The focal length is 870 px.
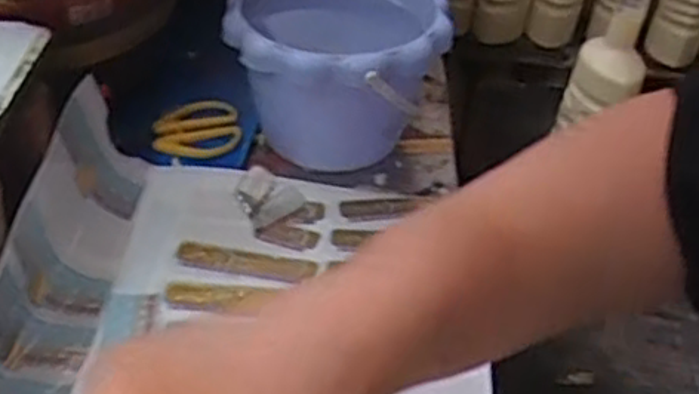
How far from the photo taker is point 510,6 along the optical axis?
140.6 cm

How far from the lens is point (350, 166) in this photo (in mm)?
665

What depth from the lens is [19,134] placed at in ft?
1.579

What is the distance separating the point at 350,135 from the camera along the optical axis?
0.625m

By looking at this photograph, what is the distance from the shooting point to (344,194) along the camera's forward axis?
627mm

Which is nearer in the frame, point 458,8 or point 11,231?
point 11,231

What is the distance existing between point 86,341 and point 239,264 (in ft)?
0.362

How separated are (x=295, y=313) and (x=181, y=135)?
16.06 inches

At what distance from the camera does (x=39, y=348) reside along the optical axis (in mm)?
502

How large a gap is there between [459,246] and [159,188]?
35.1 cm

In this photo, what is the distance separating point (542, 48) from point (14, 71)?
1.098m

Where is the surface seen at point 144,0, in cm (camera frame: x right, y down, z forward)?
(-14.1, -13.5, 59.1)

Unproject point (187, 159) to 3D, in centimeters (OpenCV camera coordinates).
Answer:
(-12.0, -2.8, 63.8)

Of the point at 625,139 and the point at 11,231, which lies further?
the point at 11,231

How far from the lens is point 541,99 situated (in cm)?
133.0

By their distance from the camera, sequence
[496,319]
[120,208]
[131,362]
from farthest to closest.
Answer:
[120,208]
[496,319]
[131,362]

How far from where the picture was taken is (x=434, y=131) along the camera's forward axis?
0.701 meters

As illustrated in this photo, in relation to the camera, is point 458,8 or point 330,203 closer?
point 330,203

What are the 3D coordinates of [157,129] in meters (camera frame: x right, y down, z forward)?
(-0.144, -0.051, 0.647)

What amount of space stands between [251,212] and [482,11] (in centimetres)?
89.1

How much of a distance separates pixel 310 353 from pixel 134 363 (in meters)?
0.053

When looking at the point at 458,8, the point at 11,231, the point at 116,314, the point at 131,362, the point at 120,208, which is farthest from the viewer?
the point at 458,8

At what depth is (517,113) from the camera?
1.334 metres
